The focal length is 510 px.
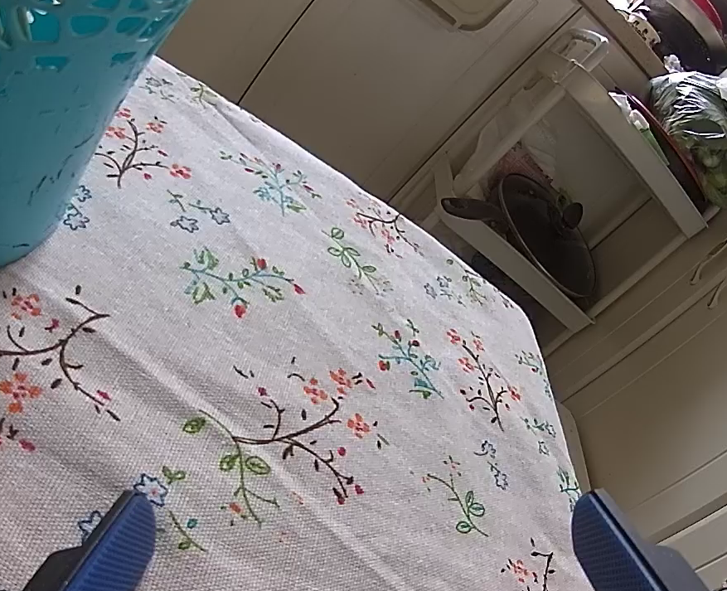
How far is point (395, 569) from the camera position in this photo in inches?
6.27

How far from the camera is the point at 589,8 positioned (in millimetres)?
943

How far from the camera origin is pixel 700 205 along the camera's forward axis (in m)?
1.003

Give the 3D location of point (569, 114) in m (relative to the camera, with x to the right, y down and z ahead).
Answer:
(0.468, -0.432, 1.074)

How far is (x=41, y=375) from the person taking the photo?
0.127 metres

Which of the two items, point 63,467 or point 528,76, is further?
point 528,76

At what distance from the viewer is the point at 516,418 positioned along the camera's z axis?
0.916 ft

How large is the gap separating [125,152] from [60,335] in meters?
0.117

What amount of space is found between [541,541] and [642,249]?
1162mm

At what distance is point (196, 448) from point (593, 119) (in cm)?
103.6

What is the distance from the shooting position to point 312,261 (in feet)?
0.840

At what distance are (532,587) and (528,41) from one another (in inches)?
43.10

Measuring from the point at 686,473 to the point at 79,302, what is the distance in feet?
3.434

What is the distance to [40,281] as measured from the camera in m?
0.147

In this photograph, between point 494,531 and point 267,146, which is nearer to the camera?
point 494,531

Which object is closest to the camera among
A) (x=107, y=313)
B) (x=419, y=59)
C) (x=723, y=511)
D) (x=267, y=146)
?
(x=107, y=313)

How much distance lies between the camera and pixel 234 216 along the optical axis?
239 millimetres

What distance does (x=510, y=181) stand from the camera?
111.3 cm

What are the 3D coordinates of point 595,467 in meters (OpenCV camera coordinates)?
(0.537, 0.383, 1.046)

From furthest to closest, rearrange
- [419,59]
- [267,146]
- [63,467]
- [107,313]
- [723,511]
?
[419,59] → [723,511] → [267,146] → [107,313] → [63,467]

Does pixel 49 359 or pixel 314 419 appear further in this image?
pixel 314 419

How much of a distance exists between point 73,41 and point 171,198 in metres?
0.127

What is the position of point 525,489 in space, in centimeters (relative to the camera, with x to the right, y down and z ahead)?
(8.3, 9.7, 23.9)
